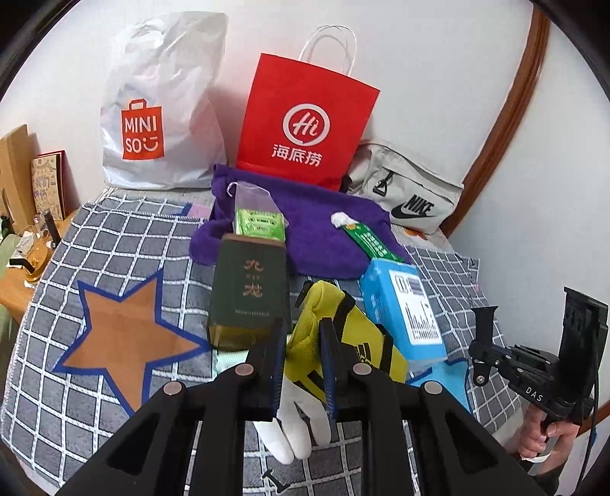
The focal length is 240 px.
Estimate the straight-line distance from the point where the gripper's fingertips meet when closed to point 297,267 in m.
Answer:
0.195

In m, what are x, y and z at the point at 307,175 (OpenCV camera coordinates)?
(0.013, -0.183, 0.454)

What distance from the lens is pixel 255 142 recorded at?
0.392m

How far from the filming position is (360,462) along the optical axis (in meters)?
0.181

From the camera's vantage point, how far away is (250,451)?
16.6cm

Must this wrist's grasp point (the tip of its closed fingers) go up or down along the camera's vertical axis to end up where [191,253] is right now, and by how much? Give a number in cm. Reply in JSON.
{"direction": "up", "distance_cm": 4.9}

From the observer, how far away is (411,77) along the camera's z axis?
0.389 m

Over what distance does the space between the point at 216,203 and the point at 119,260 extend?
169 mm

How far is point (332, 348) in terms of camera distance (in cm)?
9.1

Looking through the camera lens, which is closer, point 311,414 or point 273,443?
point 273,443

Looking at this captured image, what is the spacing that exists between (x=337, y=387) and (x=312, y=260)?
255 millimetres

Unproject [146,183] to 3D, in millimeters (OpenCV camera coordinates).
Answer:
(-283, -148, 341)

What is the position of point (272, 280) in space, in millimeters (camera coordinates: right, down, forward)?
(-30, 16, 239)

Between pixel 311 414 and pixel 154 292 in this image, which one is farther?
pixel 154 292

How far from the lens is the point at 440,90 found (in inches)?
16.04

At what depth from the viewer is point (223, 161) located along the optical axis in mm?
414

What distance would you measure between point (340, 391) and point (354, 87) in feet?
1.478

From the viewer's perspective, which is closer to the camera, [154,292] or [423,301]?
[154,292]

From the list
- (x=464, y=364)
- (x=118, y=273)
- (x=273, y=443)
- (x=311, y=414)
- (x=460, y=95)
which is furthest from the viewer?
(x=460, y=95)

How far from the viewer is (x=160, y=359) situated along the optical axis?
19.7 cm

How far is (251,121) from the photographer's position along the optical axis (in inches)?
14.18

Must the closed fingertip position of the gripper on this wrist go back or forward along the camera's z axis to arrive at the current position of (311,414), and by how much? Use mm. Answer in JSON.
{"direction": "forward", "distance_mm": 73}

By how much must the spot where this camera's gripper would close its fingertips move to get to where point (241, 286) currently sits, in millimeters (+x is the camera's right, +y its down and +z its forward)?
(-58, -14, 90)

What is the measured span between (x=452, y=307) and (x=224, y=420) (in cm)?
47.6

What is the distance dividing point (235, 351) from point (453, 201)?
646 mm

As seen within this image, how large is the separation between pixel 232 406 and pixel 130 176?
442 mm

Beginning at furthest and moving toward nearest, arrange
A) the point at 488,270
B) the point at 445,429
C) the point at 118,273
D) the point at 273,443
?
the point at 488,270 > the point at 118,273 > the point at 273,443 > the point at 445,429
